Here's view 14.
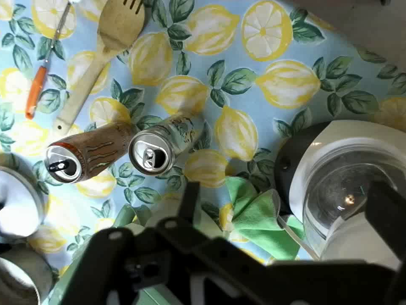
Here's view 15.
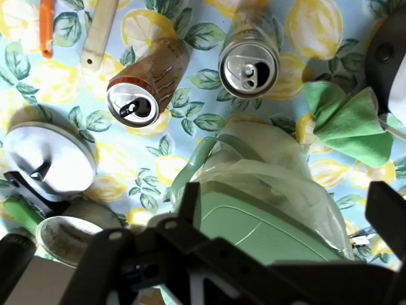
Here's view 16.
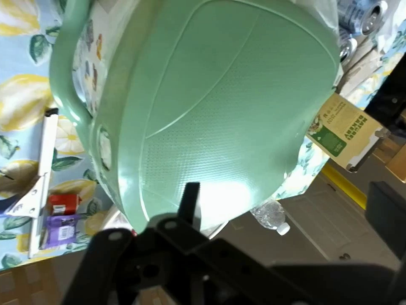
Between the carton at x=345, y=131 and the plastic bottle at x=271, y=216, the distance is thirty centimetres.
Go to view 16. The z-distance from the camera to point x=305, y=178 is one hundred five centimetres.
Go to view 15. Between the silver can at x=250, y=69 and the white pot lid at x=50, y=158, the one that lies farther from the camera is the white pot lid.
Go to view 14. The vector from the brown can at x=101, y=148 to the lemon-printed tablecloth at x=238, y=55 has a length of twenty-four centimetres.
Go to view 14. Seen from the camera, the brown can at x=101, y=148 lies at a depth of forty-five centimetres.
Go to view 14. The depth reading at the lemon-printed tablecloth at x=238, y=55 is forty-six centimetres.
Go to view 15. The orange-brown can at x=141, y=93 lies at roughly thirty-one centimetres from the camera.
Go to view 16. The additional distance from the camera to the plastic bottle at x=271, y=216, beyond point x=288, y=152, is thirty centimetres.
